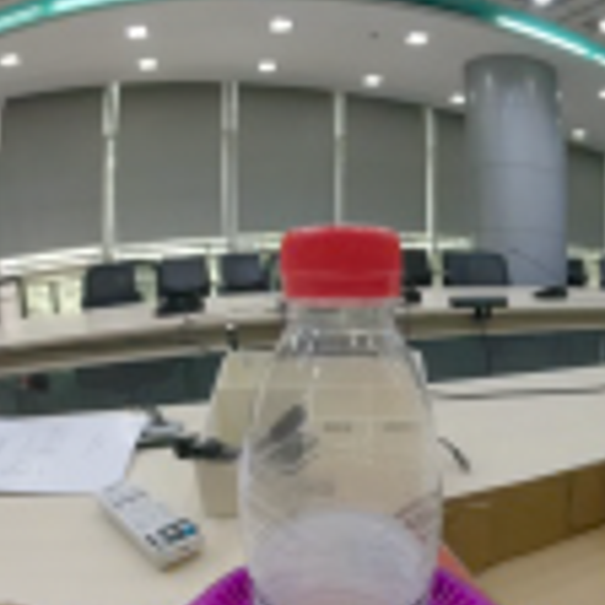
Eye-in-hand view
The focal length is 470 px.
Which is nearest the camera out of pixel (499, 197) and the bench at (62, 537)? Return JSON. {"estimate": "bench at (62, 537)"}
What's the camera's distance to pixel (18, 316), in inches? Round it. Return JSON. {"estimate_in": 169}
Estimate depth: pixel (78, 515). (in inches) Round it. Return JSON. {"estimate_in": 16}
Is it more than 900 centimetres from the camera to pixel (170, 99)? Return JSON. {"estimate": false}
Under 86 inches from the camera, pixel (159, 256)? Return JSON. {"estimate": false}
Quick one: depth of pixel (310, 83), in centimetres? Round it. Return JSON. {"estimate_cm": 518}
